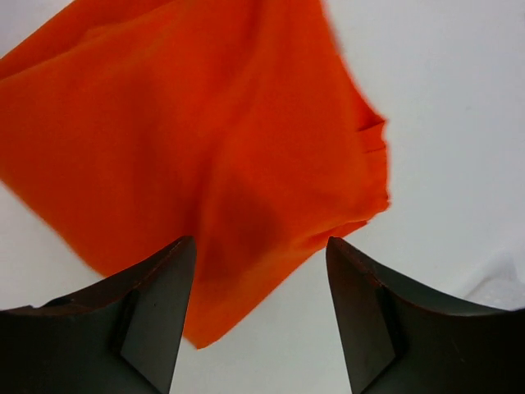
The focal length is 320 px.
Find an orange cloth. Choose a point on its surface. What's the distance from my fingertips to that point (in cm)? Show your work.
Where the fingertips would meet: at (259, 241), depth: about 14.9 cm
Orange cloth: at (212, 121), depth: about 19.7 cm
Ahead = object depth - fingertip depth = 19.7 - 14.9 = 4.8 cm
Right of the fingertips: about -2.9 cm
Down from the fingertips: about -6.6 cm
Distance = sqrt(ahead^2 + right^2 + down^2) = sqrt(4.8^2 + (-2.9)^2 + (-6.6)^2) = 8.7 cm
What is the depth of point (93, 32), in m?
0.166
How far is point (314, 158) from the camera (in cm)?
22.2
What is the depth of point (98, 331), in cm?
6.3
